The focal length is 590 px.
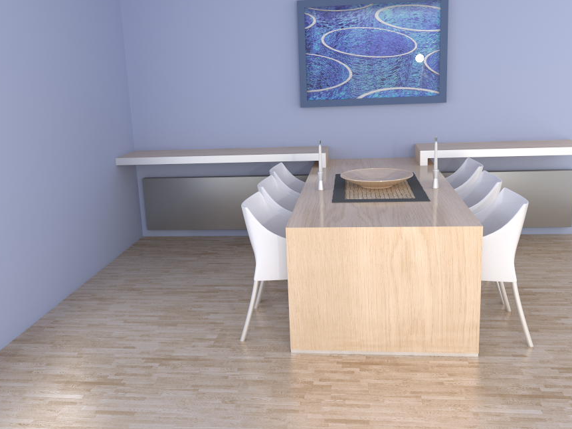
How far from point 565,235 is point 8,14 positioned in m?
4.68

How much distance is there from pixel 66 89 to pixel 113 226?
1293 mm

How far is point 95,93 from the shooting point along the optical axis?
470cm

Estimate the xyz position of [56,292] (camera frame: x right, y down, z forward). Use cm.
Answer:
(-160, 54, 409)

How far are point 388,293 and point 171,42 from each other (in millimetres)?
3290

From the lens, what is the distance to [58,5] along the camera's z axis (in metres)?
4.13

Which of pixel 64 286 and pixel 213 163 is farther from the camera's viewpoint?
pixel 213 163

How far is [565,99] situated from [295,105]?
229 centimetres

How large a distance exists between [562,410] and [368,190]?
1.77 m

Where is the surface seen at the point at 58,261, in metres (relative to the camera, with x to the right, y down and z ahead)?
(-1.59, 0.33, 4.12)

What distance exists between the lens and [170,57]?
17.3 feet

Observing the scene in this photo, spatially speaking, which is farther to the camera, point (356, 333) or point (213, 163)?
point (213, 163)

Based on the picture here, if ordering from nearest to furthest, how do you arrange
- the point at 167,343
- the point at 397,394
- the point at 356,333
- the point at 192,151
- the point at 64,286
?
the point at 397,394 < the point at 356,333 < the point at 167,343 < the point at 64,286 < the point at 192,151

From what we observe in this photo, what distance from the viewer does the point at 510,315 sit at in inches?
143

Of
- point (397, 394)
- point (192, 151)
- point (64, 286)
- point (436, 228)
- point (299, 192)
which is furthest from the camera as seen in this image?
point (192, 151)

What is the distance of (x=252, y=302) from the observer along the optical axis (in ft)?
11.1

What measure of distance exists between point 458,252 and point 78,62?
3124 mm

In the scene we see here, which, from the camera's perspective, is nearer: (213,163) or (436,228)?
(436,228)

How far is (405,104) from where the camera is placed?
5.15 meters

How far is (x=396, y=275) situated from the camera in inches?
122

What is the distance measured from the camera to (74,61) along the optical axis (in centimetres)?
436

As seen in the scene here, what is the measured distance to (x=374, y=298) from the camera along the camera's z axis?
314 cm

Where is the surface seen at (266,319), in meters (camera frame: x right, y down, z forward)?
(-0.12, 0.66, 3.73)
